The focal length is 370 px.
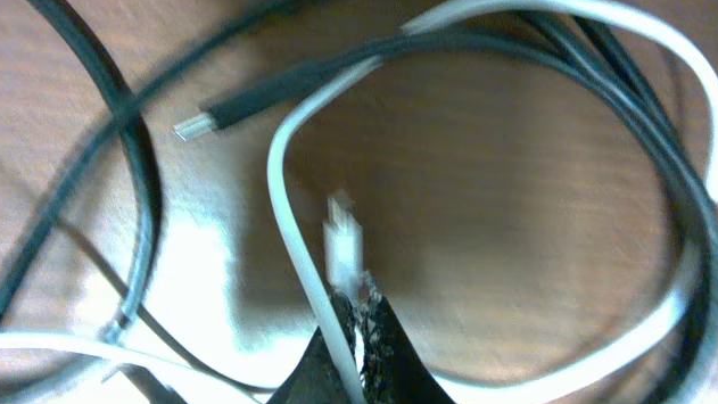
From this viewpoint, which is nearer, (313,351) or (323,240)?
(313,351)

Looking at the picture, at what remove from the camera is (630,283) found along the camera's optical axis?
116 mm

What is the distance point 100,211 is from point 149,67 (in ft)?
0.132

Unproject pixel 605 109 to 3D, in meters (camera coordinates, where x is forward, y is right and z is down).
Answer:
(0.107, 0.071, -0.027)

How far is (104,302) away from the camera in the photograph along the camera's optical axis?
3.96 inches

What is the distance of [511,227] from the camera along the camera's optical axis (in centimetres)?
10.9

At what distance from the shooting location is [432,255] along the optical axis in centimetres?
10.8

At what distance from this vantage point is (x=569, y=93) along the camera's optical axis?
0.105 m

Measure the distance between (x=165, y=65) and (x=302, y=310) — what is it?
7.5 cm

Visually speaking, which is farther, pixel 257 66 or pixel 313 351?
pixel 257 66

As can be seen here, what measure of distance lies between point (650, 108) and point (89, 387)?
180 millimetres

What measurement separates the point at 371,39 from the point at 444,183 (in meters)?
0.044

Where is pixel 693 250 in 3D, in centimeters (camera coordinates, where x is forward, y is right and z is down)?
(11.6, 10.5, 1.5)

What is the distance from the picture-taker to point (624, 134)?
0.356 feet

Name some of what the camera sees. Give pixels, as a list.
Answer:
- white cable [281, 192]

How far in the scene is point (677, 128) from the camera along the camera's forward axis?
11.0 cm

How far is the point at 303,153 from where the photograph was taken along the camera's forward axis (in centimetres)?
10.0

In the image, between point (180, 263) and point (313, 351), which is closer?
point (313, 351)
